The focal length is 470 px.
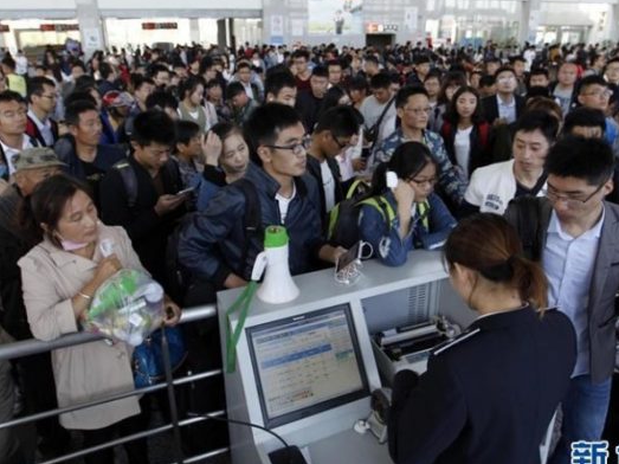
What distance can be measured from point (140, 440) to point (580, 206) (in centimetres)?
219

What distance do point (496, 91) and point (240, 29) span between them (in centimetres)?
1739

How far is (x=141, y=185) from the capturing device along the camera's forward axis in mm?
2701

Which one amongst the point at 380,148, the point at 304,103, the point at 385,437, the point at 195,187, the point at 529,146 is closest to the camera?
the point at 385,437

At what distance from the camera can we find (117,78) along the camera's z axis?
789 cm

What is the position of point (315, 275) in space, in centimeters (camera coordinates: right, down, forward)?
(2, 16, 177)

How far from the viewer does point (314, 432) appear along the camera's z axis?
156 centimetres

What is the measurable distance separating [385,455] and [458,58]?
11937 mm

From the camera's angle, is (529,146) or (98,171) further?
(98,171)

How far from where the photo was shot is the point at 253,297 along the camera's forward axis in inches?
62.2

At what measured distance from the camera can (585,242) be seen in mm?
1850

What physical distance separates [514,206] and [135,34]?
1909cm

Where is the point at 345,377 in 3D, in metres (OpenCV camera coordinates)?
(0.12, 0.49, 1.63)

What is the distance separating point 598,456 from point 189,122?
3.11m

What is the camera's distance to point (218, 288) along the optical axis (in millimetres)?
1940

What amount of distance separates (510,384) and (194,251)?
1278 mm

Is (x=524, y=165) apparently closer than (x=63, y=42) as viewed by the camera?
Yes

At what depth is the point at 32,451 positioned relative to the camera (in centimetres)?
236

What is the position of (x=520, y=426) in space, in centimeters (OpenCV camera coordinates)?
(51, 48, 121)

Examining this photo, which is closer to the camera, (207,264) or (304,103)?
(207,264)

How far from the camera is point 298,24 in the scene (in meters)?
18.1

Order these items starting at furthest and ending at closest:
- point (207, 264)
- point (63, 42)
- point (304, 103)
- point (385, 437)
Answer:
1. point (63, 42)
2. point (304, 103)
3. point (207, 264)
4. point (385, 437)

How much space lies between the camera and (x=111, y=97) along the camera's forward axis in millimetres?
4694
